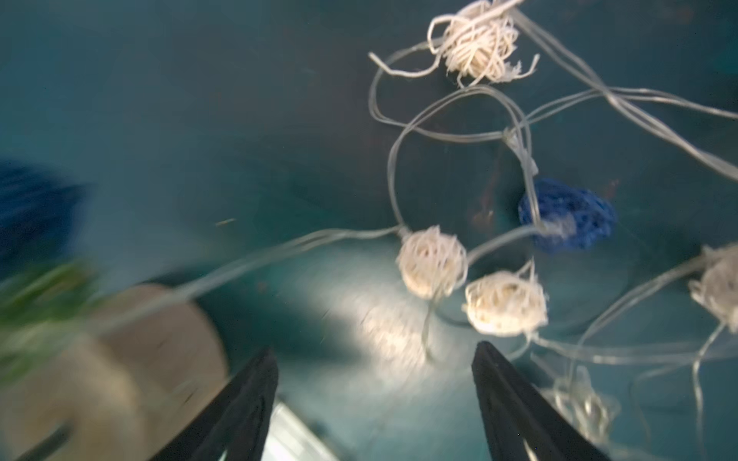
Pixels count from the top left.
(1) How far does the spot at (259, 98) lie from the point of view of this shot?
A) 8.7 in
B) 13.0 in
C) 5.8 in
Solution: C)
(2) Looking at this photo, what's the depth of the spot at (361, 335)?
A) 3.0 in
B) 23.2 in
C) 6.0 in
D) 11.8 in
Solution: C)
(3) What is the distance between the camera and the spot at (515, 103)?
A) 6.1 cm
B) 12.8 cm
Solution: B)
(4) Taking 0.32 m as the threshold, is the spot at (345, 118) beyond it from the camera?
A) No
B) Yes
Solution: A)
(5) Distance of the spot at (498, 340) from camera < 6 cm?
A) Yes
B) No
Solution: B)
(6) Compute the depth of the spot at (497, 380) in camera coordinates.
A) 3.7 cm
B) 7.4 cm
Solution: B)
